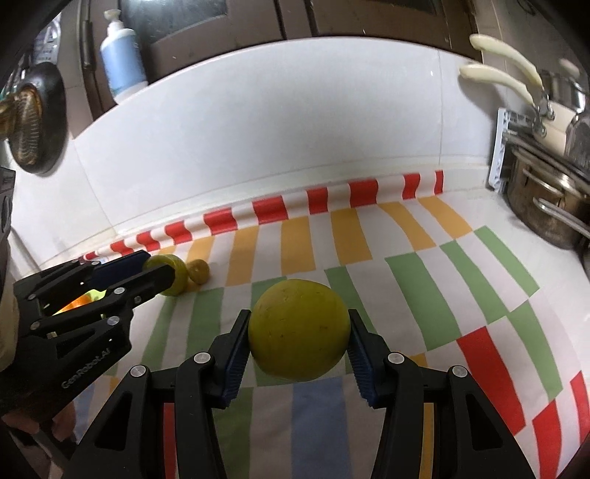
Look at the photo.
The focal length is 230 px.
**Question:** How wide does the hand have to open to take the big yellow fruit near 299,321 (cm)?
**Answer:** Roughly 4.5 cm.

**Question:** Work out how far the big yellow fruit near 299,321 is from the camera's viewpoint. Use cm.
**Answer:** Somewhere near 8.8 cm.

